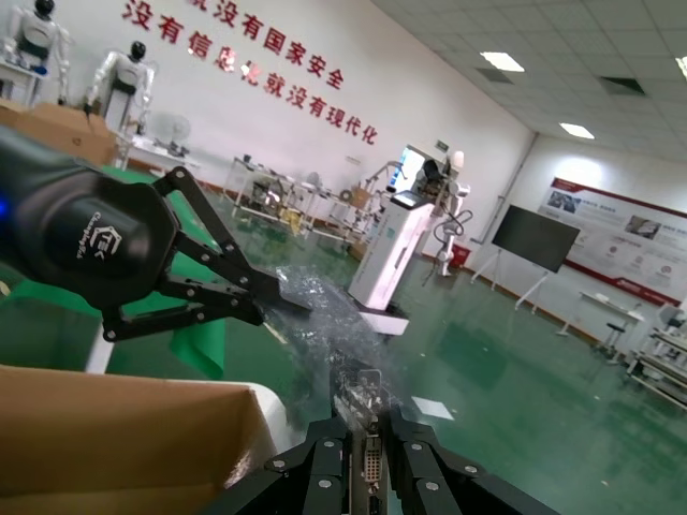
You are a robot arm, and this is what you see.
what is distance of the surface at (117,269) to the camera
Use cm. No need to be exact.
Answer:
Roughly 22 cm.
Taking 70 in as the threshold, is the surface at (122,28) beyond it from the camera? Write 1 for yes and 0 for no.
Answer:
1
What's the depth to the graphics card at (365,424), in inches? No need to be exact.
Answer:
Close to 6 in.
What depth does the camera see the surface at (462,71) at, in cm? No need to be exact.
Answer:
Looks like 635 cm.
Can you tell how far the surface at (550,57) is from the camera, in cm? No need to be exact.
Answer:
Its depth is about 492 cm.
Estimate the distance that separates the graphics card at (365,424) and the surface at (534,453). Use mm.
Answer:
They're about 2972 mm apart.
